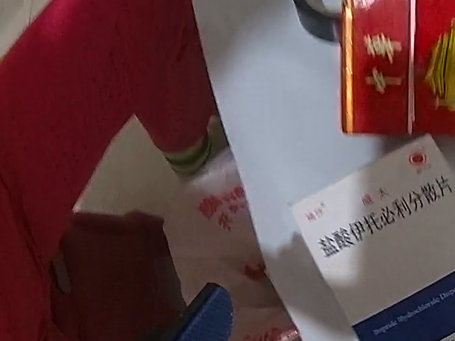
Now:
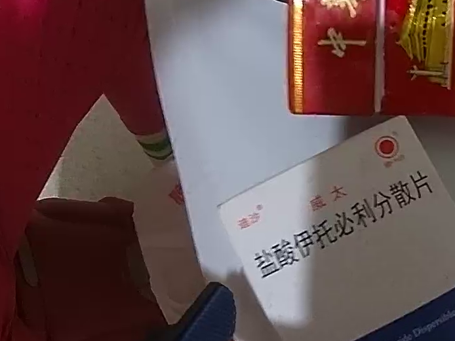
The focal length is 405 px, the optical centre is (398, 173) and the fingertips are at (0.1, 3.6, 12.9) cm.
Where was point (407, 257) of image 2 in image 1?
[434, 240]
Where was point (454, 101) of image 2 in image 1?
out of view
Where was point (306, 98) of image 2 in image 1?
[356, 122]
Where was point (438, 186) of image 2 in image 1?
out of view
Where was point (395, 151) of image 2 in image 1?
[424, 161]
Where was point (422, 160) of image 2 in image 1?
[444, 168]
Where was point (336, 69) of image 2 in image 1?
[378, 100]
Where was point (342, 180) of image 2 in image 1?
[385, 183]
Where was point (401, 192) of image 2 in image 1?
[429, 191]
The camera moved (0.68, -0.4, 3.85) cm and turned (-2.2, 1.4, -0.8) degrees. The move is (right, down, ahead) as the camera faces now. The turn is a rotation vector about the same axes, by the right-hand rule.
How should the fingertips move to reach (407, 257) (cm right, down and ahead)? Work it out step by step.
In image 1: (434, 240)
Lens distortion: small
Without the rotation = (434, 240) rotated by (2.2, -1.4, 0.8) degrees = (423, 224)
Parallax in y = 224 - 257 = -33 px
Pixels from centre = 224 - 173 = 51 px
Depth = (focal length × move down - pixels from centre × move ahead) / parallax = (405 × (-0.4) - 51 × 3.85) / (-33) = (-162 - 196.35) / (-33) = -358.35 / (-33) = 10.9 cm
Right of the camera = (x - centre x) × depth / focal length = (407 - 398) × 10.9 / 405 = 0.2 cm
Down from the camera = (y - centre y) × depth / focal length = (257 - 173) × 10.9 / 405 = 2.3 cm
Offset = (right, down, depth) - fingertips = (0.2, 2.3, 10.9) - (0.1, 3.6, 12.9) = (0.1, -1.3, -2.0) cm
Is that point where the fingertips would close? no
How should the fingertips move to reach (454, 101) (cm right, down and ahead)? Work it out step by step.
In image 1: out of view, so can't triangulate
Estimated depth ≈ 11.5 cm
Right of the camera = (x - centre x) × depth / focal length = (454 - 398) × 11.5 / 405 = 1.6 cm
Down from the camera = (y - centre y) × depth / focal length = (101 - 173) × 11.5 / 405 = -2.0 cm
Offset = (right, down, depth) - fingertips = (1.6, -2.0, 11.5) - (0.1, 3.6, 12.9) = (1.5, -5.6, -1.4) cm
Is that point where the fingertips would close? no
